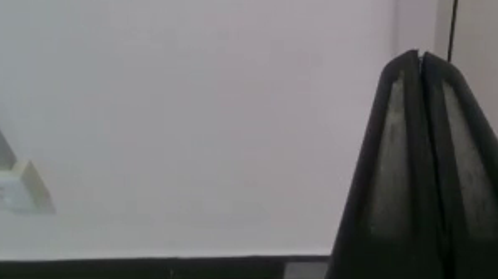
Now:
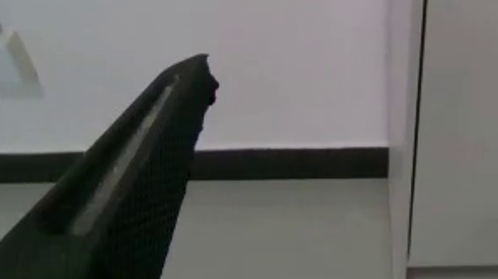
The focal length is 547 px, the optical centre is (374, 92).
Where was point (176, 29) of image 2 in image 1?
[185, 160]
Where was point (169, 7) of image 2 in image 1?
[179, 143]
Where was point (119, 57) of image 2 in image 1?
[129, 183]
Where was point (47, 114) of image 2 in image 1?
[59, 228]
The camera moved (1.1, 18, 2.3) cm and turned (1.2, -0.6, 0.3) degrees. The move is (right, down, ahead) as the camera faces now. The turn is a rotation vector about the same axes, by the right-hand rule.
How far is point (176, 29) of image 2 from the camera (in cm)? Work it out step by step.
Match in image 1: (185, 160)
Lens distortion: small
Without the rotation = (185, 160) rotated by (-1.2, 0.6, -0.3) degrees = (191, 172)
Parallax in y = 172 - 29 = 143 px
Pixels from centre = 172 - 92 = 80 px
Depth = (focal length × move down - pixels from centre × move ahead) / parallax = (547 × 18 - 80 × 2.3) / 143 = (9846 - 184) / 143 = 9662 / 143 = 67.6 cm
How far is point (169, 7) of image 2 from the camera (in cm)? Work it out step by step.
Match in image 1: (179, 143)
Lens distortion: small
Without the rotation = (179, 143) rotated by (-1.2, 0.6, -0.3) degrees = (185, 155)
Parallax in y = 155 - 7 = 148 px
Pixels from centre = 155 - 92 = 63 px
Depth = (focal length × move down - pixels from centre × move ahead) / parallax = (547 × 18 - 63 × 2.3) / 148 = (9846 - 144.9) / 148 = 9701.1 / 148 = 65.5 cm
